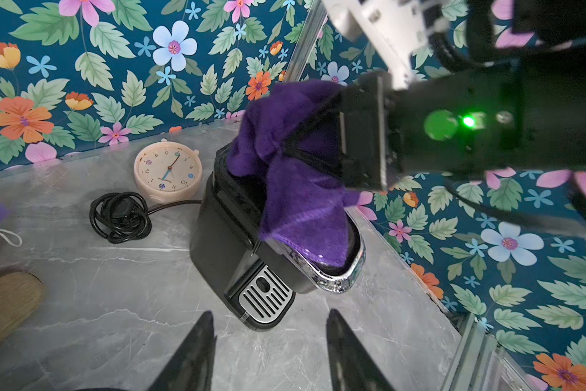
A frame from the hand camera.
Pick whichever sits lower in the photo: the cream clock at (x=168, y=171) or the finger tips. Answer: the finger tips
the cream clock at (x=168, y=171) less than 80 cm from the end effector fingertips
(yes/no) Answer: yes
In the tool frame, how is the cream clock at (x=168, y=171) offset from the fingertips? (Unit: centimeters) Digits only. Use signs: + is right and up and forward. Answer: [-21.0, -10.3, 37.3]
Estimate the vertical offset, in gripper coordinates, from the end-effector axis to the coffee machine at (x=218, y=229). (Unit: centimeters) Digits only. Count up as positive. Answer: -9.9
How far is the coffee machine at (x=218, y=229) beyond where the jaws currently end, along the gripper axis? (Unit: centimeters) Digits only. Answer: 18.9
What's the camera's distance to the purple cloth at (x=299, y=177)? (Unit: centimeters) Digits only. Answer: 18.5
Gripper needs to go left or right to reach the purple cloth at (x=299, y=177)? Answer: right
